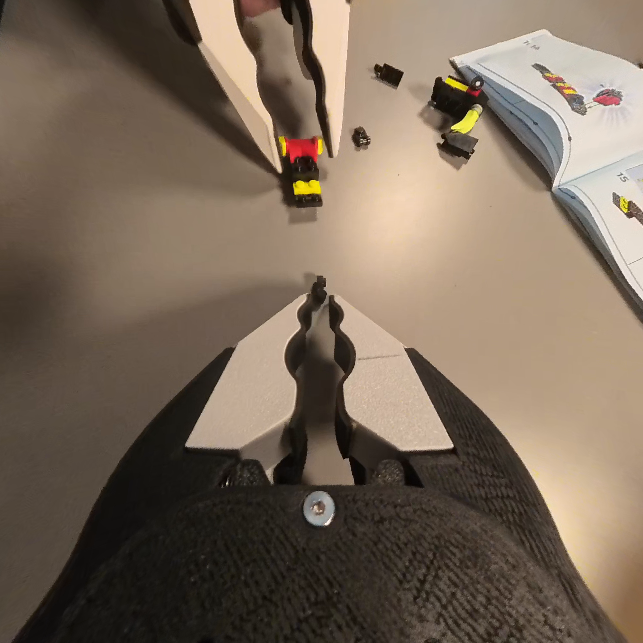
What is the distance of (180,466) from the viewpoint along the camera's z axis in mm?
61

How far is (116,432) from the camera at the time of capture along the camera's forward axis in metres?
0.13

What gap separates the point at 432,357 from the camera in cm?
15.4

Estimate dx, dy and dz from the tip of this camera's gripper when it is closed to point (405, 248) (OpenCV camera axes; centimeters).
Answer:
(5.3, -3.2, 1.6)

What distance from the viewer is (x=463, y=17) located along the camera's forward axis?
0.746 feet

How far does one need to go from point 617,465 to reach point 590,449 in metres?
0.02

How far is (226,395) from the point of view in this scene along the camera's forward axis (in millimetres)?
78

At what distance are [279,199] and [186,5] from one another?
87 millimetres

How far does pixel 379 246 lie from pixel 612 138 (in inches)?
7.22

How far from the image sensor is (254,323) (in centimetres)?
15.0

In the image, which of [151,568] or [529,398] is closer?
[151,568]

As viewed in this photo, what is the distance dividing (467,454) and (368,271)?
11.8 cm

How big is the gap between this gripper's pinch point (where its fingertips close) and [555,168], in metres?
0.18

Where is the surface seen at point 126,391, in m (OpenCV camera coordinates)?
(-0.098, 0.035, 0.136)

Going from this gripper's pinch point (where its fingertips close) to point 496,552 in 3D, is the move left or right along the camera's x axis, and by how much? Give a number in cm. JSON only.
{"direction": "right", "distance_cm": 2.9}

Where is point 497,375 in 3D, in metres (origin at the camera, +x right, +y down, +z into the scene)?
(0.100, 0.031, 0.154)

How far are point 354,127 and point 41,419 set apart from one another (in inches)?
9.79

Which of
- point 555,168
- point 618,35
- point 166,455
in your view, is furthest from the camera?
point 618,35

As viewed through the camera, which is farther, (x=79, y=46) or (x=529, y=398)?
(x=79, y=46)

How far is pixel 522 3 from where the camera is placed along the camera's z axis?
0.783 ft

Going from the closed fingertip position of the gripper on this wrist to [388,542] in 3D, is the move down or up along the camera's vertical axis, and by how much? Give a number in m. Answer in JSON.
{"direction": "down", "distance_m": 0.051}

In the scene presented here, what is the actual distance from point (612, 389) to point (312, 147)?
0.23m

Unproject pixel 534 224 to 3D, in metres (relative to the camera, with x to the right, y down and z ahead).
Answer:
(0.144, -0.065, 0.182)

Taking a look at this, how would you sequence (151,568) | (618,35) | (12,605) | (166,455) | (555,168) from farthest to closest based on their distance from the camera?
(618,35), (555,168), (12,605), (166,455), (151,568)

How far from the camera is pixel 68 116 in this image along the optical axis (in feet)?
0.56

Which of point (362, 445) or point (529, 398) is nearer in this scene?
point (362, 445)

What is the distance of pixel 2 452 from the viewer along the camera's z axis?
0.12m
